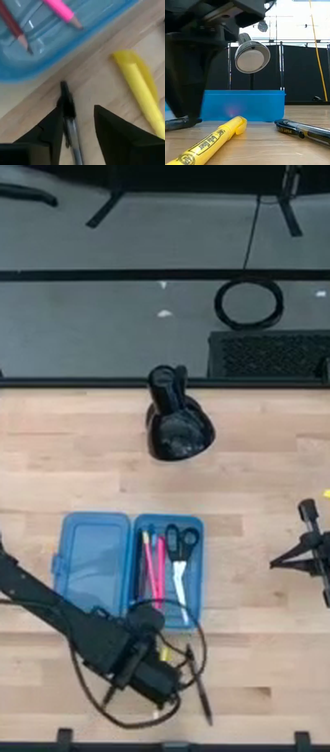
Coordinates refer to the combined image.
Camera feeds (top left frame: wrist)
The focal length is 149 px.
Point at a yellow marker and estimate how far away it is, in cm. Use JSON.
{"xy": [142, 89], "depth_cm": 10.7}
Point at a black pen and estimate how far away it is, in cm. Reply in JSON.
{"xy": [68, 116], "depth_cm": 11.2}
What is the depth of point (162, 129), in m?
0.111
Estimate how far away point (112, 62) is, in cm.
11.1
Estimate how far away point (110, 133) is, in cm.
7.6
